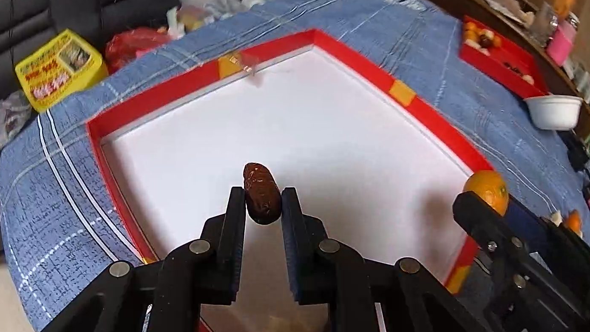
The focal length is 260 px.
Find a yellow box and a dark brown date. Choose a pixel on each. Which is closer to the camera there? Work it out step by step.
Yellow box: pixel (60, 70), depth: about 55.9 cm
Dark brown date: pixel (261, 192), depth: about 11.3 cm
Comparison: 11.3 < 55.9
Closer: dark brown date
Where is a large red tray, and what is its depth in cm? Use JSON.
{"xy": [154, 92], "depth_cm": 19.5}
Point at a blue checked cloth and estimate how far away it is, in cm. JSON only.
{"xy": [43, 194], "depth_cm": 14.2}
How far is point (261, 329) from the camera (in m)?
0.12
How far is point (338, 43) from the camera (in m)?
0.27
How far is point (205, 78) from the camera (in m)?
0.22
